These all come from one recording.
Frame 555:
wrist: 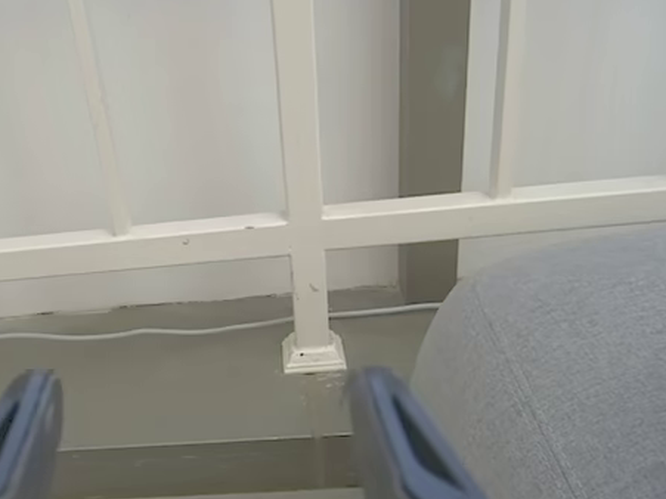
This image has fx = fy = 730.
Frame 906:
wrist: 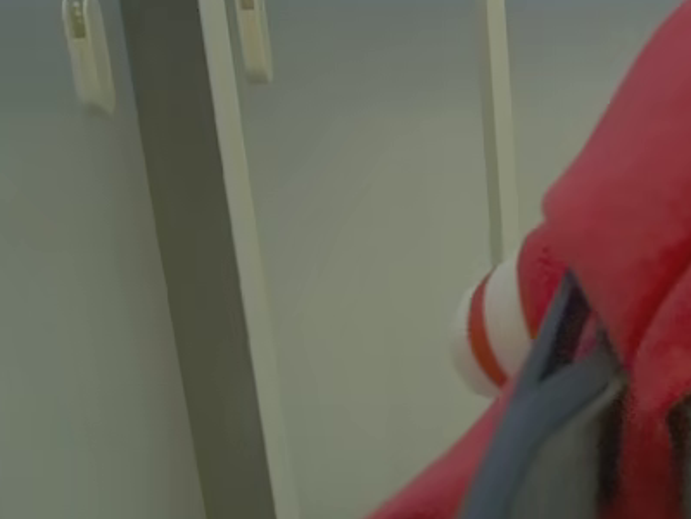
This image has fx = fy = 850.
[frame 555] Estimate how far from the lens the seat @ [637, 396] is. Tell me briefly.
The depth is 36.4cm.
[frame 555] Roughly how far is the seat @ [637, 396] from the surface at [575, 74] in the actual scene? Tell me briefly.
My estimate is 72.2cm.
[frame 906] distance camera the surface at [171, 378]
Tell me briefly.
The camera is 91.1cm from the surface at [171, 378].
